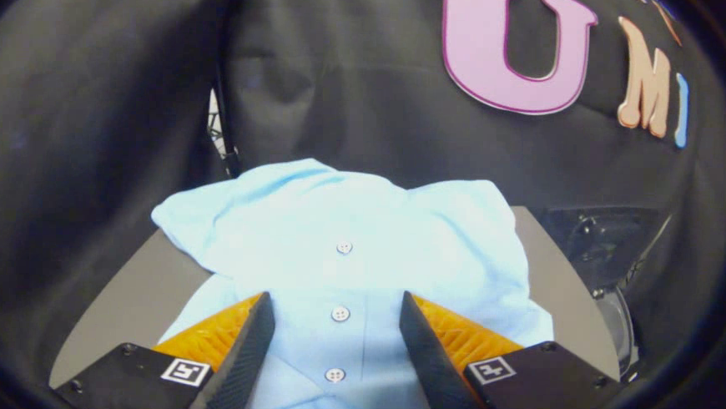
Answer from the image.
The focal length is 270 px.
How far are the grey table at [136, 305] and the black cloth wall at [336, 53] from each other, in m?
Approx. 0.394 m
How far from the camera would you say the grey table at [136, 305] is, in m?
Approx. 0.146 m
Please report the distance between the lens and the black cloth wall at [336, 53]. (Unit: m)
Approx. 0.314 m
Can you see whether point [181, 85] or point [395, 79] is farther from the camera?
Point [395, 79]
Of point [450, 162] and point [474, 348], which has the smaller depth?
Point [474, 348]
